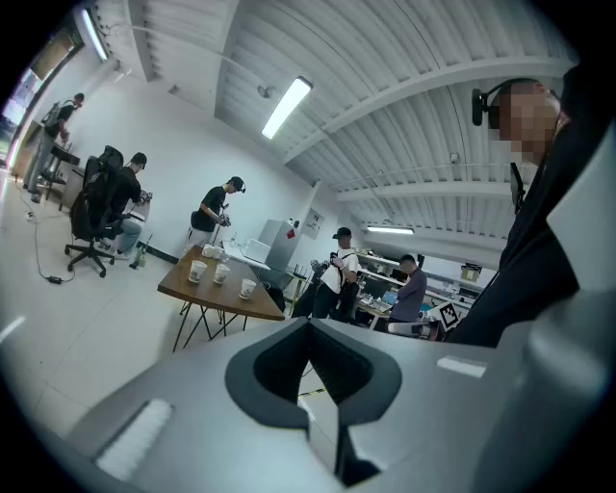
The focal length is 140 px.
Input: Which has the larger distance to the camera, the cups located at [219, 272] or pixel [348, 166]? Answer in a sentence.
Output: My answer is pixel [348, 166].
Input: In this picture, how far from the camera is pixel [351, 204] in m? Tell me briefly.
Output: About 3.82 m from the camera.
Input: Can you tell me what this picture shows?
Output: A fisheye view past a gripper's dark jaws shows a white-walled workshop where several people are standing or sitting near tables, shelves and equipment.
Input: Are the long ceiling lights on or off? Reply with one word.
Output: On
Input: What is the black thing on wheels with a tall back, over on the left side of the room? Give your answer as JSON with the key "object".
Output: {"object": "office chair"}
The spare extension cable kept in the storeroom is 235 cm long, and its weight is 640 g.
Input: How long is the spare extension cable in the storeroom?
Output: It is 235 cm long.
